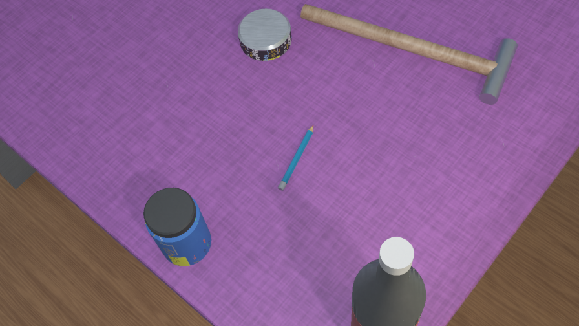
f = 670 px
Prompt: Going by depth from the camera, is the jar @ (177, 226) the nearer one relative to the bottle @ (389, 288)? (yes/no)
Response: no

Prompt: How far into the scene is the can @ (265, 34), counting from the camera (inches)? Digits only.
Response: 41.8

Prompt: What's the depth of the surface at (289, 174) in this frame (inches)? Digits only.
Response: 38.2

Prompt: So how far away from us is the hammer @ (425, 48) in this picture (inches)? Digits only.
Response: 41.0

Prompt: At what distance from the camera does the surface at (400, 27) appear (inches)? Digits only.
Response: 43.1

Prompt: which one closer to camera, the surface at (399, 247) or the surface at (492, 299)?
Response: surface at (399, 247)

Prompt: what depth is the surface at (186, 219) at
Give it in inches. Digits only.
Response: 32.7

